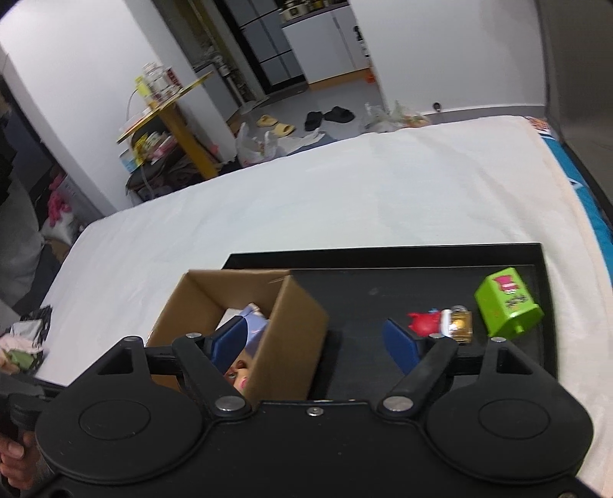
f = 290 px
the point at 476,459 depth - 3.6 cm
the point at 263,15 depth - 210.3 cm
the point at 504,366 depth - 7.4 cm
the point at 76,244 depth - 109.8 cm
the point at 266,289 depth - 28.2 cm
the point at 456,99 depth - 136.6 cm
